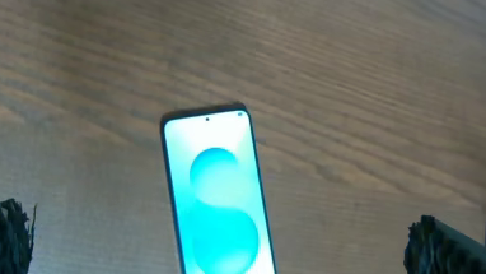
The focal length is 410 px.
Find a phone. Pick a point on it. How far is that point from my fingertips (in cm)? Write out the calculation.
Where the fingertips would meet: pixel (214, 242), depth ≈ 9.5 cm
Phone: pixel (208, 134), depth ≈ 32.7 cm
Ahead = object depth - fingertip depth = 32.7 - 9.5 = 23.2 cm
Right of the fingertips ≈ -0.7 cm
Down from the fingertips ≈ -0.4 cm
Straight-line distance = sqrt(ahead^2 + right^2 + down^2) = sqrt(23.2^2 + (-0.7)^2 + (-0.4)^2) = 23.2 cm
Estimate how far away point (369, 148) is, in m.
0.39
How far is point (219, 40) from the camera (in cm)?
35.2
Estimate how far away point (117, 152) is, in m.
0.31
